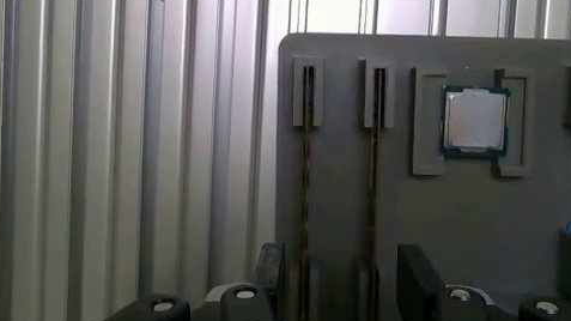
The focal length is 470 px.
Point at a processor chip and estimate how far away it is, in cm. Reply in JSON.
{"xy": [473, 125], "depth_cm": 24.7}
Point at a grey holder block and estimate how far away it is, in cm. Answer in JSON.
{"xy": [431, 79], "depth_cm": 24.8}
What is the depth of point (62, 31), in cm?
25.7
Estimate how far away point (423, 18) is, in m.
0.260
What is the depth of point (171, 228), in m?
0.264
